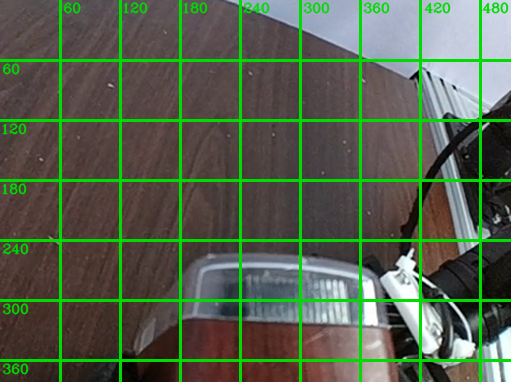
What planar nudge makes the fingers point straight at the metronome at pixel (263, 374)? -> 0.2 centimeters right, 3.5 centimeters up.
